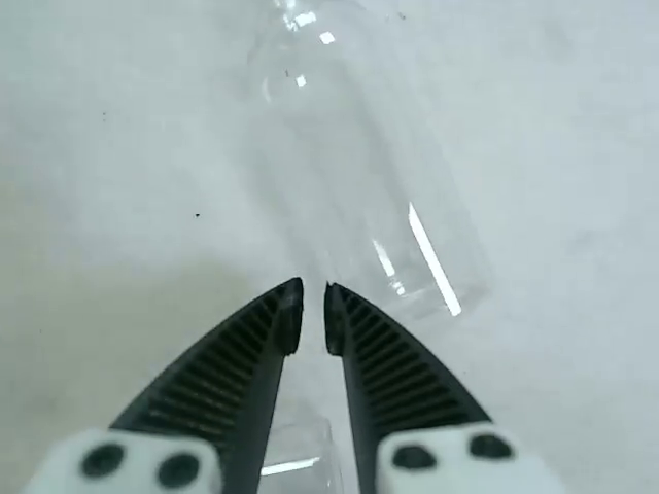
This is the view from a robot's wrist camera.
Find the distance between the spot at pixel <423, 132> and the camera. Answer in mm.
Depth: 163 mm.
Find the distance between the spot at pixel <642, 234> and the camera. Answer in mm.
Depth: 170 mm.
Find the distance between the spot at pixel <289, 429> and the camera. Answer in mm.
Depth: 165 mm.
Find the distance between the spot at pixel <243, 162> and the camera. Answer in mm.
Depth: 160 mm.
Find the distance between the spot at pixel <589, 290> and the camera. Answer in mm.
Depth: 169 mm.
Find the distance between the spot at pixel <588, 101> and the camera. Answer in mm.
Depth: 167 mm.
